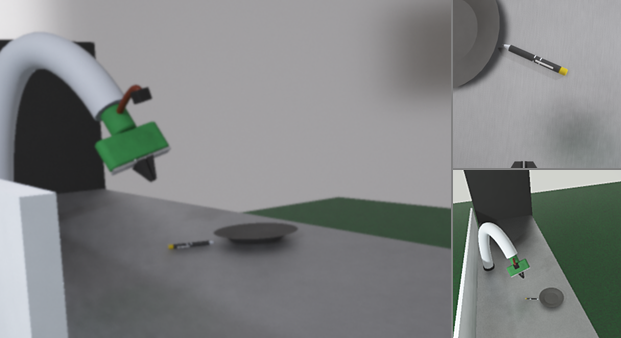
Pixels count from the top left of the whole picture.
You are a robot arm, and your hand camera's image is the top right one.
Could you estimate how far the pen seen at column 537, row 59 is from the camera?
Around 26.5 centimeters.
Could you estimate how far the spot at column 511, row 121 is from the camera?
Around 27.9 centimeters.
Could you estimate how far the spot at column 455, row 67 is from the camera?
Around 28.8 centimeters.
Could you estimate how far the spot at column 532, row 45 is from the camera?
Around 27.5 centimeters.
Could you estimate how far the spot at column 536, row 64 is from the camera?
Around 27.4 centimeters.
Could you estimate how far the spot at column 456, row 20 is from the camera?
Around 29.3 centimeters.
